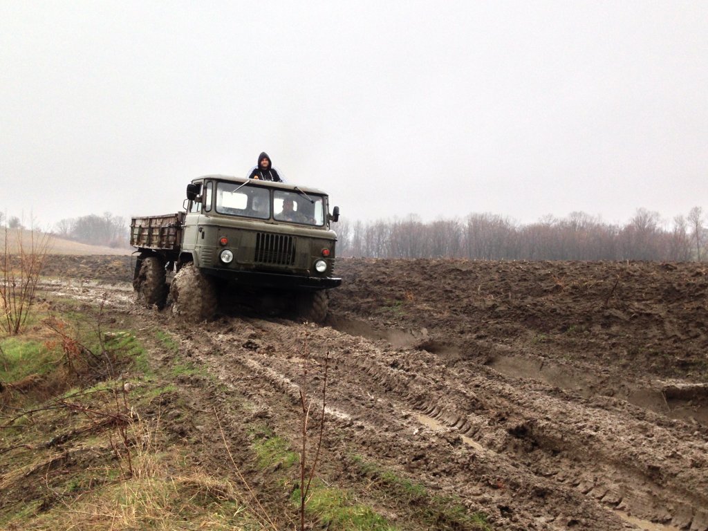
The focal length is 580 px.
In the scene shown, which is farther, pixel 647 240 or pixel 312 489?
pixel 647 240

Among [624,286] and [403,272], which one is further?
[403,272]

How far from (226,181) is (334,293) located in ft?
11.1

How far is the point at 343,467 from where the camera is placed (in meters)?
3.55

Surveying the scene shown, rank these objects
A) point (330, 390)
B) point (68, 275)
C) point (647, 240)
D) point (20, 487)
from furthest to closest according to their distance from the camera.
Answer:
point (647, 240) > point (68, 275) > point (330, 390) > point (20, 487)

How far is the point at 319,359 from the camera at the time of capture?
639 cm

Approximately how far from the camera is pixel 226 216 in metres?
8.88

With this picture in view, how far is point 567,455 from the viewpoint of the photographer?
384 cm

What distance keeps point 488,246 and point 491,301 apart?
3976 cm

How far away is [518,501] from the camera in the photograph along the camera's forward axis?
3.16m

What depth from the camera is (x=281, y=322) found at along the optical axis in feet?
29.3

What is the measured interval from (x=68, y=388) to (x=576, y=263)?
27.2 ft

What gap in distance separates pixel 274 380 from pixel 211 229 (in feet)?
12.4

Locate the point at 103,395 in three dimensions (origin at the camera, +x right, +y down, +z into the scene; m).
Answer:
(-2.36, 1.23, 5.46)

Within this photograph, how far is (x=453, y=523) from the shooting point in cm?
290

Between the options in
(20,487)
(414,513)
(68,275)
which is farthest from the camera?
(68,275)

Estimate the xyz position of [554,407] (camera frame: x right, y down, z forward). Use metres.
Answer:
(1.63, 1.15, 4.70)

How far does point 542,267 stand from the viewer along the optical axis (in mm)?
10383

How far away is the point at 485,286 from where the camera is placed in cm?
1007

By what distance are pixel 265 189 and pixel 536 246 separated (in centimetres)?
3879

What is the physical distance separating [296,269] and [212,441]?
488 cm

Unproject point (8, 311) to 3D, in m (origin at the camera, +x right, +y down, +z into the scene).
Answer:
(-5.50, 0.73, 9.25)

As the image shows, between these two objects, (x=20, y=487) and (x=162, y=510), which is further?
(x=20, y=487)
